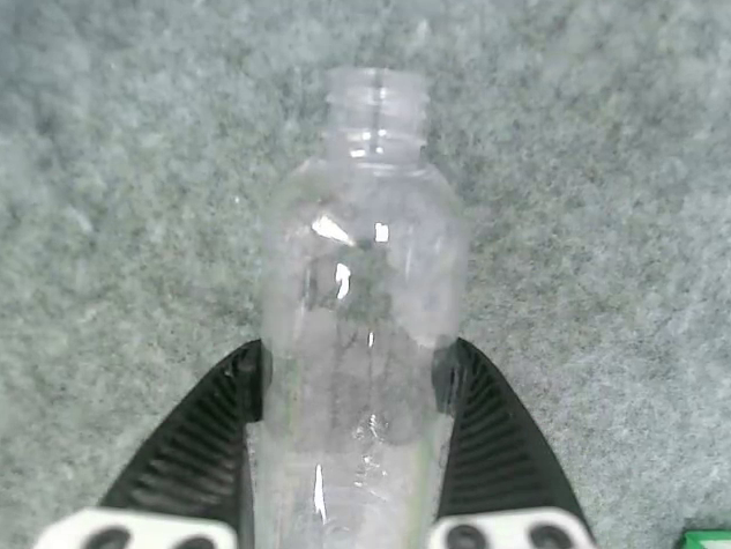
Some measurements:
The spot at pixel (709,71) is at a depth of 0.12 m.
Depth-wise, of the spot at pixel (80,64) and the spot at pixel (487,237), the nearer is the spot at pixel (80,64).
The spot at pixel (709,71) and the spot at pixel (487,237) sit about 0.07 m from each other.
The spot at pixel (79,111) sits 0.11 m from the camera.
